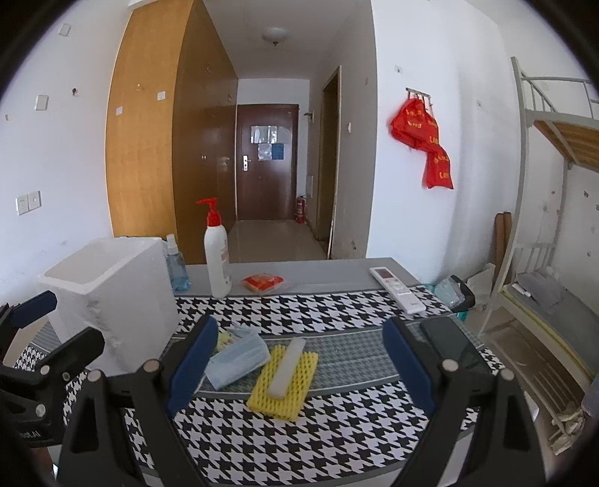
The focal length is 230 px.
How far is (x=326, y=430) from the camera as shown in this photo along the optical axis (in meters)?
0.20

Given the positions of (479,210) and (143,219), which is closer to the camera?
(143,219)

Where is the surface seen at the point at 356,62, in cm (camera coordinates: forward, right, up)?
(127.2, 43.6, 149.0)

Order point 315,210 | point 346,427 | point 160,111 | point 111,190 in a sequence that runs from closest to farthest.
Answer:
point 346,427 < point 160,111 < point 111,190 < point 315,210

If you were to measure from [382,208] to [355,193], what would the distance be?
322mm

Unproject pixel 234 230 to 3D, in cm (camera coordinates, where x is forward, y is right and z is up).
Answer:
(335.3, -99.1, 36.9)

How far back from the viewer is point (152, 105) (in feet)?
3.33

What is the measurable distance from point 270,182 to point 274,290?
3507 mm

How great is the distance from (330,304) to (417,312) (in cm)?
18.1

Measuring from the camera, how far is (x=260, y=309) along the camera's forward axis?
422mm

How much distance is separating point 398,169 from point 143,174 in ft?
5.44

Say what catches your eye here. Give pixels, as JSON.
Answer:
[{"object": "net", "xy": [298, 392]}]

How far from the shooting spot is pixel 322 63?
2.21 m

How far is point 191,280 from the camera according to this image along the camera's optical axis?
505mm

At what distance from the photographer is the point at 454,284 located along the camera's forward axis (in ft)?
4.74

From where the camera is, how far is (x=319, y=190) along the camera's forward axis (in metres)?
2.80

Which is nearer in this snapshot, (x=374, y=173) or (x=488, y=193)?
(x=374, y=173)

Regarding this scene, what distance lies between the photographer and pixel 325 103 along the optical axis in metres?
2.33
